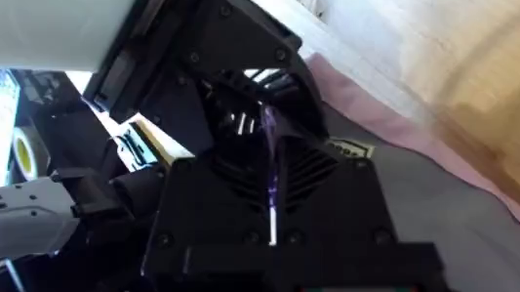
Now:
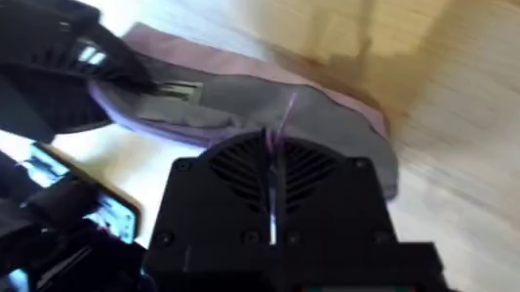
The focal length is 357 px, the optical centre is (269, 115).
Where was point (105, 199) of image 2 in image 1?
hidden
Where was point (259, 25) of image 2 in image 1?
[437, 92]
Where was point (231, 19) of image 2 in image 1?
[406, 76]
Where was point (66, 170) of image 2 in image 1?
[155, 159]
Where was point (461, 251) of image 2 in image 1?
out of view
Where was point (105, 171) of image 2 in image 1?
hidden
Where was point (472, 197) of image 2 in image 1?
out of view
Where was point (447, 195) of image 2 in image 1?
out of view
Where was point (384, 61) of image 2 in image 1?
out of view
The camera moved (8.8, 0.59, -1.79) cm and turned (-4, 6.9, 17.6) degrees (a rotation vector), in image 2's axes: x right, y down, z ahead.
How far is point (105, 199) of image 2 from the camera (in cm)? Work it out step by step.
Match in image 1: hidden, so can't triangulate
Depth by eye ≈ 48.7 cm
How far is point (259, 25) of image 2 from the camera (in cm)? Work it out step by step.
Match in image 1: (437, 92)
Lens distortion: small
Corrected for the turn = (437, 92) rotated by (4, -6.9, -17.6) degrees = (372, 27)
Parallax in x = 372 - 259 = 113 px
Pixels from centre = 372 - 269 = 103 px
Depth = (focal length × move right - pixels from centre × move ahead) / parallax = (357 × 8.8 - 103 × (-1.79)) / 113 = (3141.6 - (-184.37)) / 113 = 3325.97 / 113 = 29.4 cm
